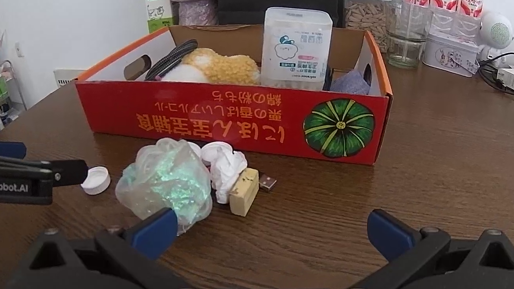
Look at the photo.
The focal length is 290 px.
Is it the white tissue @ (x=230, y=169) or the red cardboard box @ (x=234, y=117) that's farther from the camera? the red cardboard box
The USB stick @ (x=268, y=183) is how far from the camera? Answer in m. roughly 0.236 meters
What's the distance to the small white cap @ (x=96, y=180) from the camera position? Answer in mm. roughly 228 millimeters
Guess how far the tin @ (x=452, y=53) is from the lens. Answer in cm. roughly 45.0 centimeters
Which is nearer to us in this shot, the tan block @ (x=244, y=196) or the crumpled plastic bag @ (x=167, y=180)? the crumpled plastic bag
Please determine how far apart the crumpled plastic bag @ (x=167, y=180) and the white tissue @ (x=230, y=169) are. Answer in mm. roughly 49 millimeters
